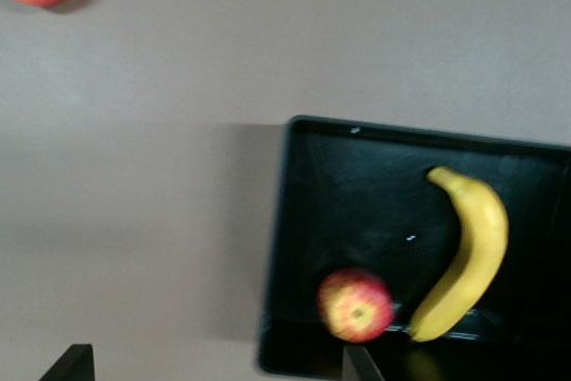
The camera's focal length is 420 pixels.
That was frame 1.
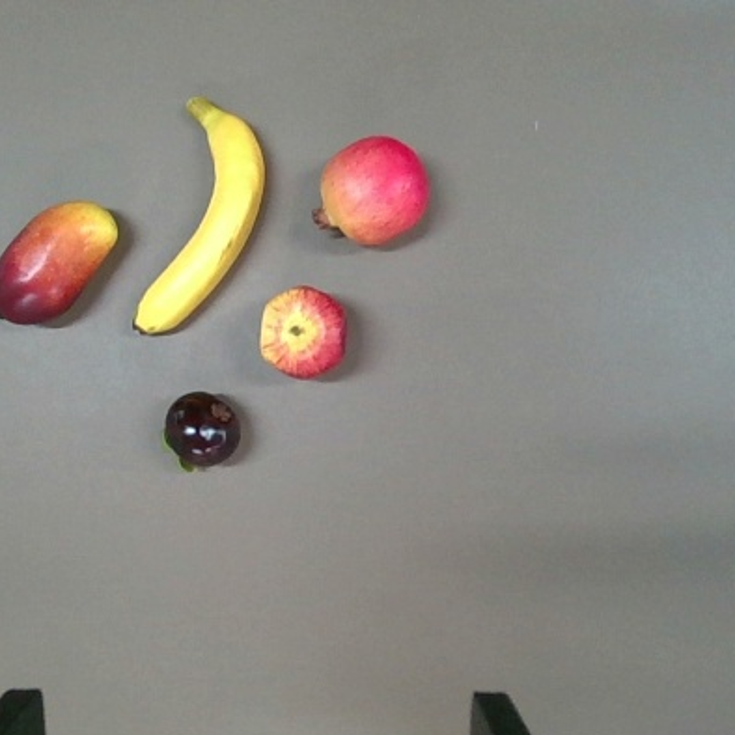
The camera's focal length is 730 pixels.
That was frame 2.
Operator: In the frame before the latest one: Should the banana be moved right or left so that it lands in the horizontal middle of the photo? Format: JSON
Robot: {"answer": "left"}
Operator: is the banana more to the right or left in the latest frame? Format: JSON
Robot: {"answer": "left"}
